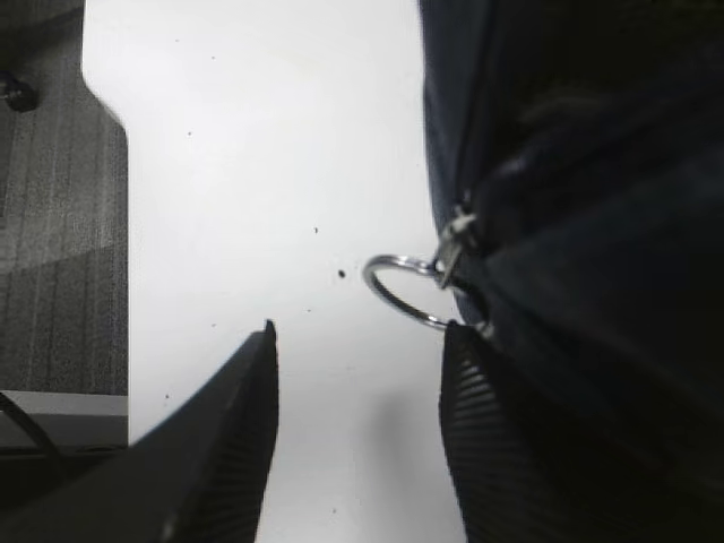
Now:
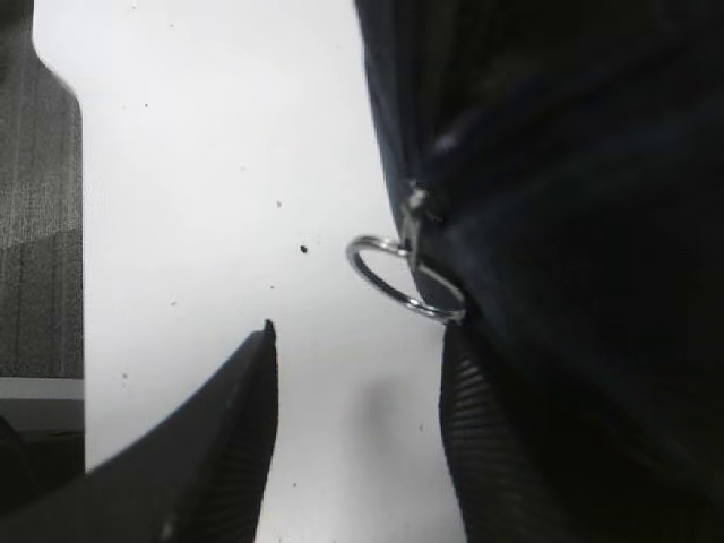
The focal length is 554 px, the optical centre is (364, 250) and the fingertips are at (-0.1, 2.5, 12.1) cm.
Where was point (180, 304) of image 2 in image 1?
[219, 327]
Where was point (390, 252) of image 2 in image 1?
[410, 270]
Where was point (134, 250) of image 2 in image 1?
[174, 271]
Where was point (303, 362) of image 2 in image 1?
[326, 380]
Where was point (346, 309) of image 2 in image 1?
[378, 331]
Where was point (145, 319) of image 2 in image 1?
[185, 340]
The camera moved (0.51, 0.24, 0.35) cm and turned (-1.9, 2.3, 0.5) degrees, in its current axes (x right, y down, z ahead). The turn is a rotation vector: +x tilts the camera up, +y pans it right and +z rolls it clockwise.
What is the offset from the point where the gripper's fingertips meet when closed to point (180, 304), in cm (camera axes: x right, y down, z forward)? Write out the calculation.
Same point in image 1: (219, 327)
Lens distortion: small
With the camera's turn undone = (219, 327) rotated by (1.9, -2.3, -0.5) degrees = (196, 310)
Shift in x = 196 - 180 = 16 px
Pixels from centre = 196 - 364 = -168 px
Depth = (focal length * move right - pixels from centre * move ahead) / shift = (554 * 0.51 - (-168) * 0.35) / 16 = (282.54 - (-58.8)) / 16 = 341.34 / 16 = 21.3 cm
Right of the camera = (x - centre x) * depth / focal length = (180 - 364) * 21.3 / 554 = -7.1 cm
Down from the camera = (y - centre y) * depth / focal length = (304 - 250) * 21.3 / 554 = 2.1 cm
Offset = (right, down, depth) - fingertips = (-7.1, 2.1, 21.3) - (-0.1, 2.5, 12.1) = (-7.0, -0.4, 9.2) cm
Would the fingertips close on that exact spot? no
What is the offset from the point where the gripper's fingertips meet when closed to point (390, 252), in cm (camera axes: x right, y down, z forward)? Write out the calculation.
Same point in image 1: (410, 270)
Lens distortion: too large to triangulate
Depth ≈ 19.7 cm
Right of the camera = (x - centre x) * depth / focal length = (390 - 364) * 19.7 / 554 = 0.9 cm
Down from the camera = (y - centre y) * depth / focal length = (252 - 250) * 19.7 / 554 = 0.1 cm
Offset = (right, down, depth) - fingertips = (0.9, 0.1, 19.7) - (-0.1, 2.5, 12.1) = (1.0, -2.4, 7.6) cm
Would the fingertips close on that exact spot? no
